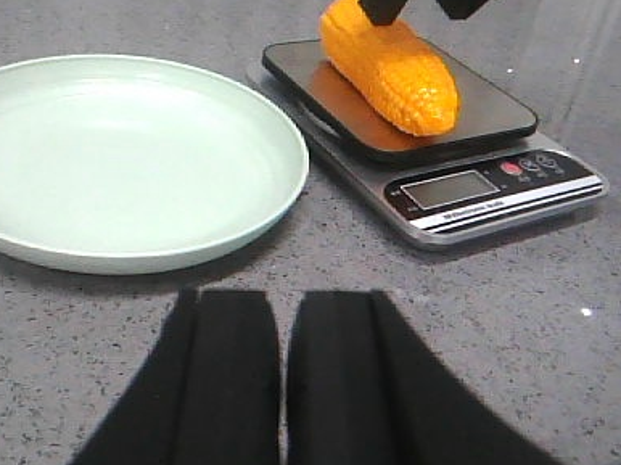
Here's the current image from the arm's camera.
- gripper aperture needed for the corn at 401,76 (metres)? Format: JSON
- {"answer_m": 0.045}
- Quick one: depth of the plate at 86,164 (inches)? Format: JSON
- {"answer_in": 16.6}
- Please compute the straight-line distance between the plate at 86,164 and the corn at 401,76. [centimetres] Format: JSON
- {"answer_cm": 17.7}
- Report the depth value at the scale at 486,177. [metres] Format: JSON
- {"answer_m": 0.440}
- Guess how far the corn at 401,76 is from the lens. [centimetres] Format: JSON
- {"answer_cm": 43.2}
